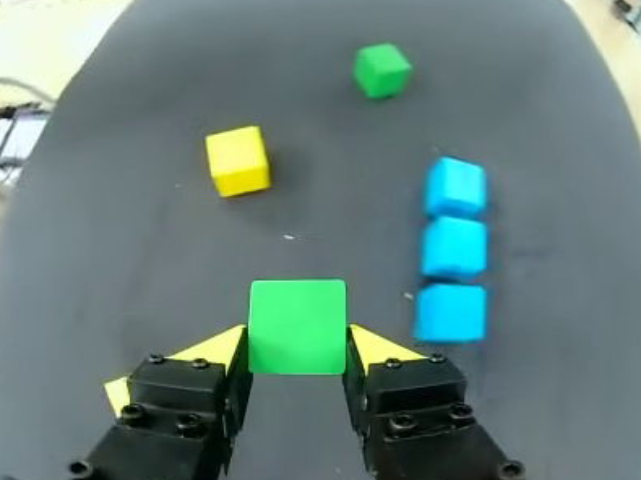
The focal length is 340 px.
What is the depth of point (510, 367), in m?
0.18
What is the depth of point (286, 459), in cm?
15.6
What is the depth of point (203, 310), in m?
0.19
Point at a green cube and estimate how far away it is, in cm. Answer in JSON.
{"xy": [299, 325], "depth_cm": 9.9}
